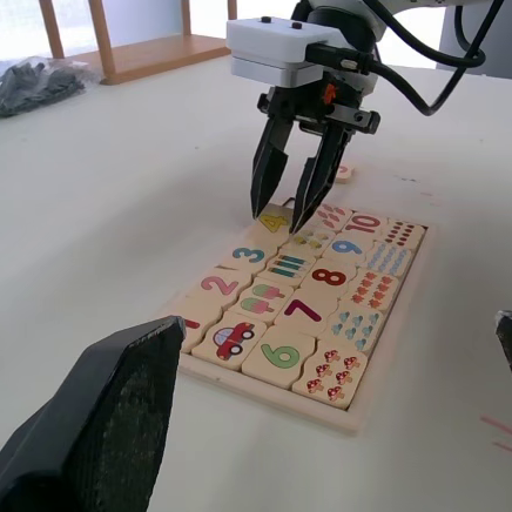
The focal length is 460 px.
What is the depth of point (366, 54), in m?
0.245
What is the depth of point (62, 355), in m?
0.230
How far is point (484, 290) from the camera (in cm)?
28.7
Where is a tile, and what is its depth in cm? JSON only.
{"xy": [276, 361], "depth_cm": 22.8}
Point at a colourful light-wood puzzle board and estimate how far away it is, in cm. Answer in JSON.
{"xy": [296, 317], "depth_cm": 25.5}
